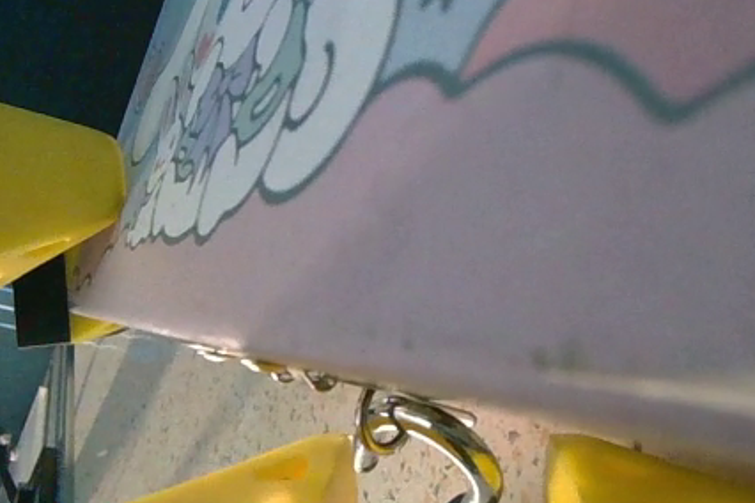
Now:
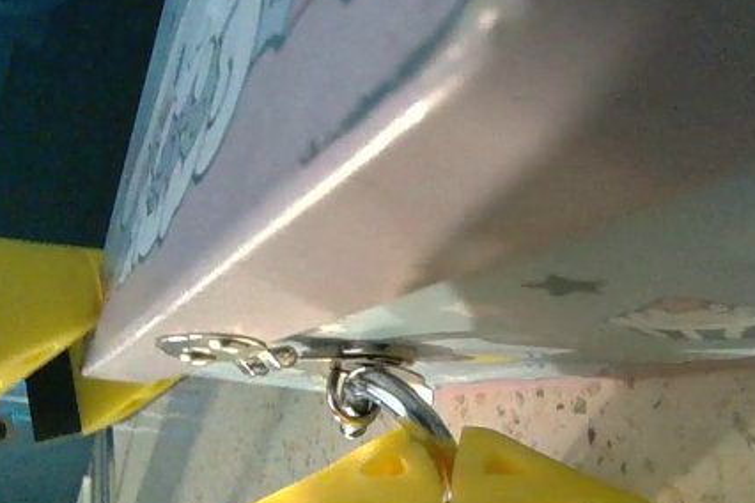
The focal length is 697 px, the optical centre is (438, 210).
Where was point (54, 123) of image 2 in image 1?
[42, 19]
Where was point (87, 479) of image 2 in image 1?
[43, 389]
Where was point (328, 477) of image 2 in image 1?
on the gripper
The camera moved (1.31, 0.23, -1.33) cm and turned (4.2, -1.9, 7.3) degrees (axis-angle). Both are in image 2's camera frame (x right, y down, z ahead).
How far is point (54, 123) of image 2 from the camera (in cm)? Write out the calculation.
Match in image 1: (42, 19)
Lens distortion: small
Without the rotation = (42, 19) rotated by (-4.2, 1.9, -7.3) degrees = (60, 124)
Parallax in x = 60 − 54 = 6 px, too small to triangulate
Estimated depth ≈ 67.7 cm
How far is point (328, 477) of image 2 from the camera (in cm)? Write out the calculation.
Match in image 1: it moves with the camera, so can't triangulate
Estimated depth ≈ 7.7 cm
